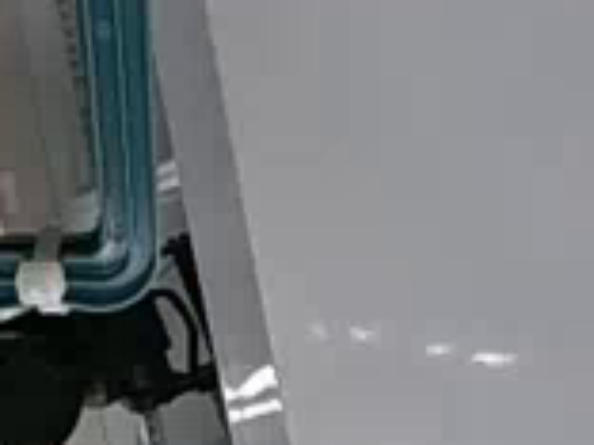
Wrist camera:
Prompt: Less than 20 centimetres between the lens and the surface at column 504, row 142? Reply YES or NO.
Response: NO

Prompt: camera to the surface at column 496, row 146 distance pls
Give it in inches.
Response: roughly 10.0 inches

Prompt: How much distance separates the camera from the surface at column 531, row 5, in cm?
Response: roughly 26.1 centimetres

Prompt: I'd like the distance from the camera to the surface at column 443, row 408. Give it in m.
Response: roughly 0.241 metres

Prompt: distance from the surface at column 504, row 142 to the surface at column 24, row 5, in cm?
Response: roughly 56.2 centimetres

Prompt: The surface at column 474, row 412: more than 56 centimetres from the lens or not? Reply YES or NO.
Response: NO

